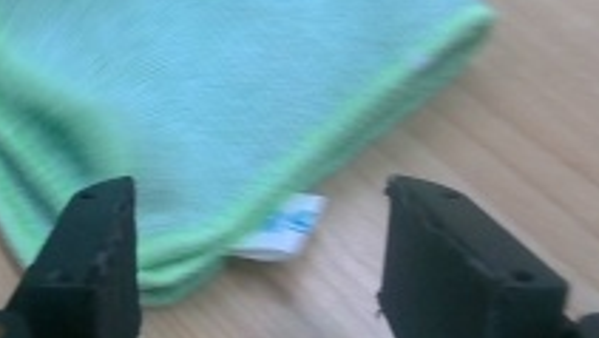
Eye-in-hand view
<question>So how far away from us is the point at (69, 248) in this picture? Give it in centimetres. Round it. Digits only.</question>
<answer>8</answer>
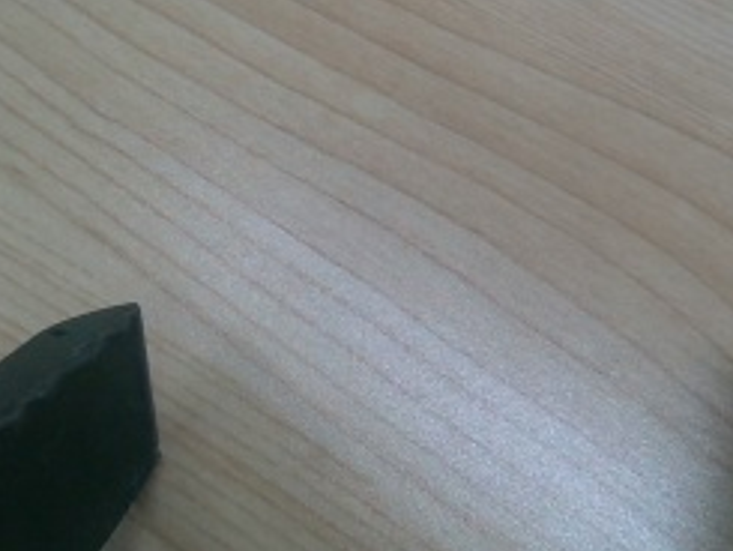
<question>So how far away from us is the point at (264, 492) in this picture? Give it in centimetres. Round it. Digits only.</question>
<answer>10</answer>
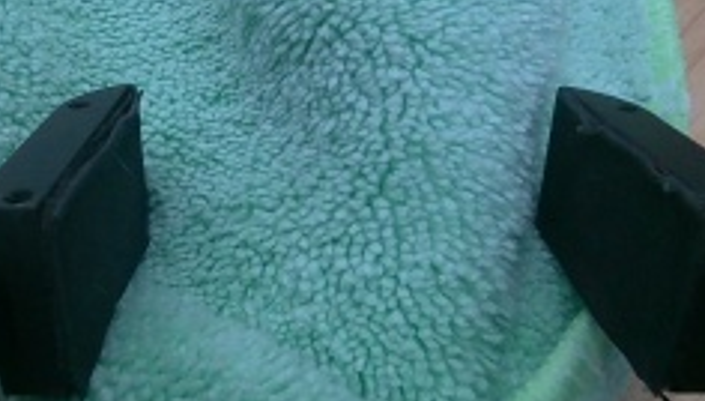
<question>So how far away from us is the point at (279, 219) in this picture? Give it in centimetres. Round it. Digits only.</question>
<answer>9</answer>
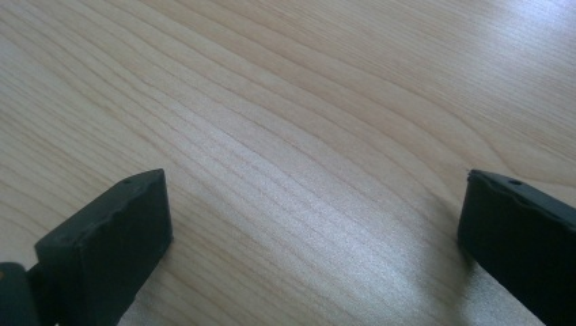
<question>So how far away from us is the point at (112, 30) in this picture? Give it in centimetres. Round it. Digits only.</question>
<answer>14</answer>
